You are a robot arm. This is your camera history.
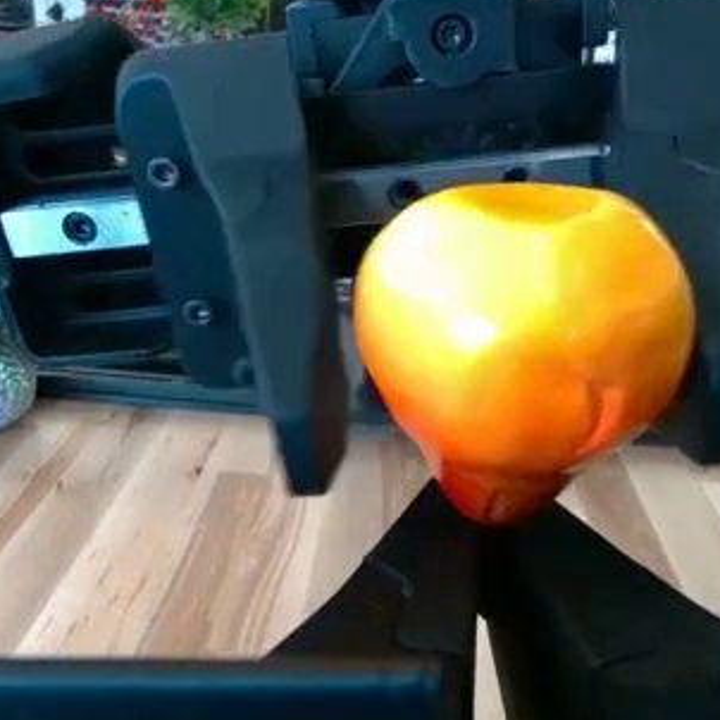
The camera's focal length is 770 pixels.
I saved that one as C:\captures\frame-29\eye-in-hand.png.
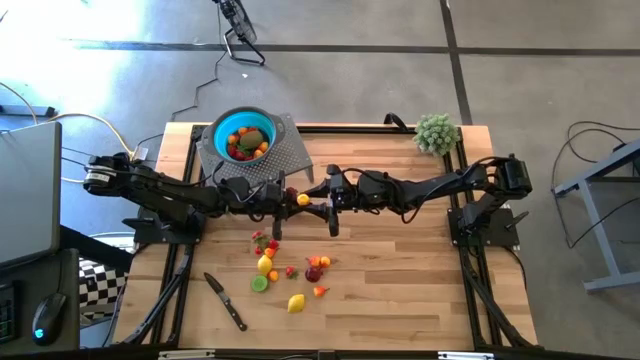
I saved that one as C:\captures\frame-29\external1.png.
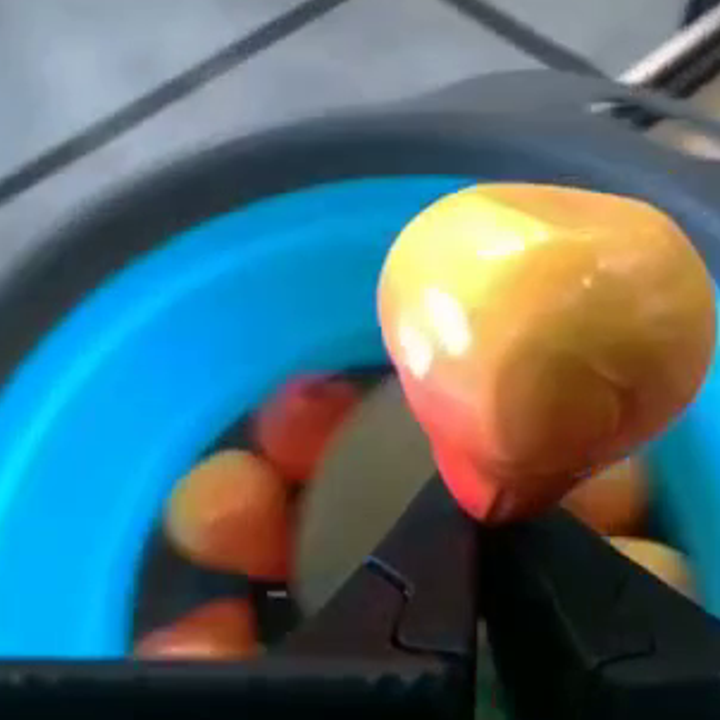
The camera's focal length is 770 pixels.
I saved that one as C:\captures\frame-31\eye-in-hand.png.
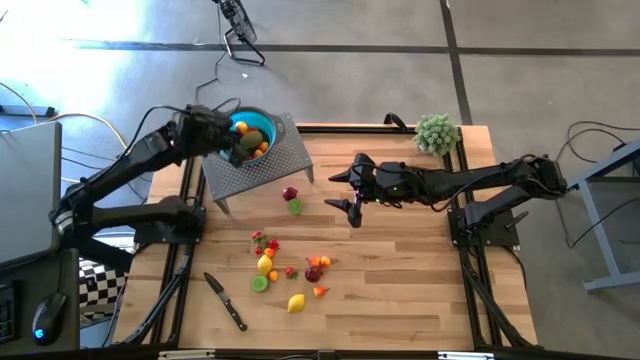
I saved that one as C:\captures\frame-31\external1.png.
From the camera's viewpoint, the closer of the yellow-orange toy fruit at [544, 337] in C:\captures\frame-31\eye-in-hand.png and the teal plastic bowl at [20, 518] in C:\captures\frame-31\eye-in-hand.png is the yellow-orange toy fruit.
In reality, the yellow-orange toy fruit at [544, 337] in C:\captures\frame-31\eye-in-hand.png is 3.4 centimeters wide.
